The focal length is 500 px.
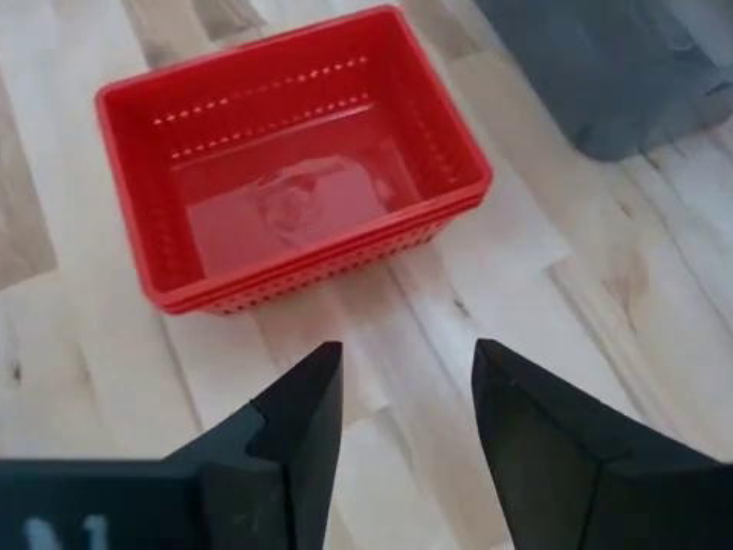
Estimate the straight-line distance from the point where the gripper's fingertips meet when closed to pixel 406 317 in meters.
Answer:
0.16

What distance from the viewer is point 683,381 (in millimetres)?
259

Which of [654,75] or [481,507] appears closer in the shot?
[481,507]

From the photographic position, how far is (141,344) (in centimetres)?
25.8

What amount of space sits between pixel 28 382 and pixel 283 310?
0.13 meters

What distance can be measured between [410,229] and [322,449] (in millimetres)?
153

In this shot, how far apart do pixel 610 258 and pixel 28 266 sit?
0.33 m

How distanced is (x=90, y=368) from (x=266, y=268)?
4.94 inches

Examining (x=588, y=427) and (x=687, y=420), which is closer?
(x=588, y=427)

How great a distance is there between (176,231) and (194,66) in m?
0.08

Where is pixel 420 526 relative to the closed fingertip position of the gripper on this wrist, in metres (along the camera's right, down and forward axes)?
(0.016, 0.098, 0.122)

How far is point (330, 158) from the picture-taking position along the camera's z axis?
0.29 m

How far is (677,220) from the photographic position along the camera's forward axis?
0.29 m

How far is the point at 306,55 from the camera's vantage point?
25.5 centimetres

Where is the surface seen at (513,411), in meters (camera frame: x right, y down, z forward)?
(0.024, 0.023, 0.083)

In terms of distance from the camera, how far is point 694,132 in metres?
0.31

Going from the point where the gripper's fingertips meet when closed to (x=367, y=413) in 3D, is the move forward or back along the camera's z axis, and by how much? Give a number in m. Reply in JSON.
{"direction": "forward", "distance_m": 0.140}

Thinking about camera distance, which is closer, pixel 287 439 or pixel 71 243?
pixel 287 439

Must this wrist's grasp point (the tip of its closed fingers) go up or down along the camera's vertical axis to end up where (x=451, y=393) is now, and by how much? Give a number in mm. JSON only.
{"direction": "down", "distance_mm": 41}

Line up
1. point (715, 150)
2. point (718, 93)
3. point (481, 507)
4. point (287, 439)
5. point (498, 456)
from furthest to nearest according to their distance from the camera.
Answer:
point (715, 150) → point (718, 93) → point (481, 507) → point (498, 456) → point (287, 439)

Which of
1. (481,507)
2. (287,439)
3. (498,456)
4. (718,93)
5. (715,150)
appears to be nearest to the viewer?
(287,439)

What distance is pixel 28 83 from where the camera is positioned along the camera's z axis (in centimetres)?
31.7

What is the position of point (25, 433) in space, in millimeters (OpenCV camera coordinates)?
(-169, 78, 240)

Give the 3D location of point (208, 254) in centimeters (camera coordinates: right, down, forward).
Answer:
(-8.6, -1.1, 26.8)

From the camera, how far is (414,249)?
0.28 meters

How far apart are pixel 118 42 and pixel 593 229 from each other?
32.9 centimetres

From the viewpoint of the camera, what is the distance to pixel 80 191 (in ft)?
0.95
